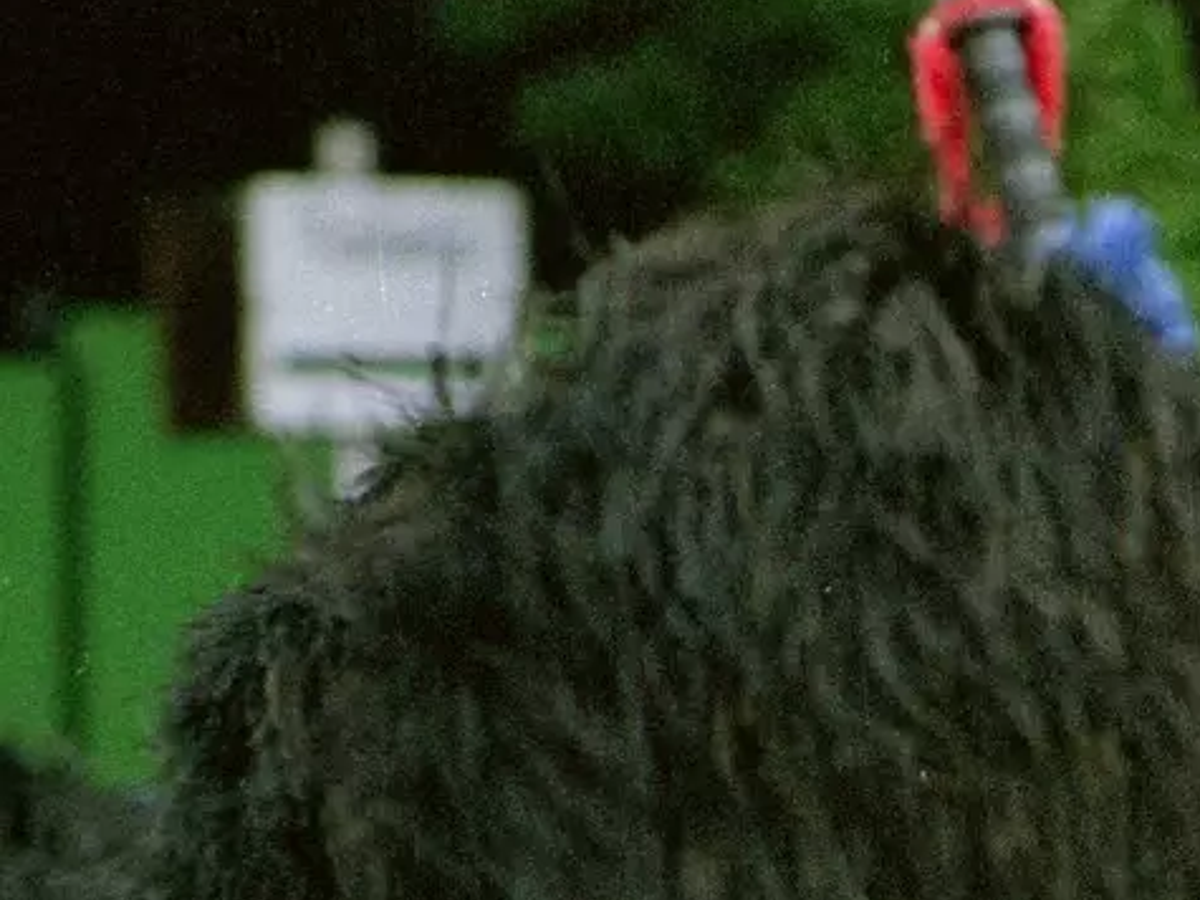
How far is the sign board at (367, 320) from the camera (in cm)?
1355.9
